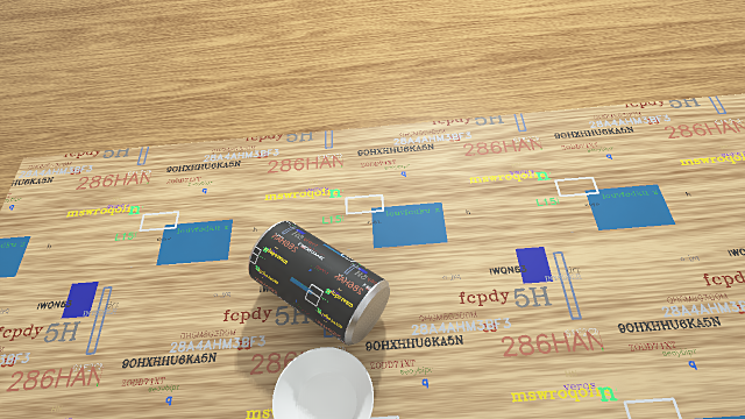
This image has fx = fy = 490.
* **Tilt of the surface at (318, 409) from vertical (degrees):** 90°
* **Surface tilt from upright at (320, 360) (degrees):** 38°
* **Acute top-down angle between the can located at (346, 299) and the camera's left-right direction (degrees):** 36°
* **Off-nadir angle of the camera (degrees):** 33°
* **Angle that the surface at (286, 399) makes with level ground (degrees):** 51°
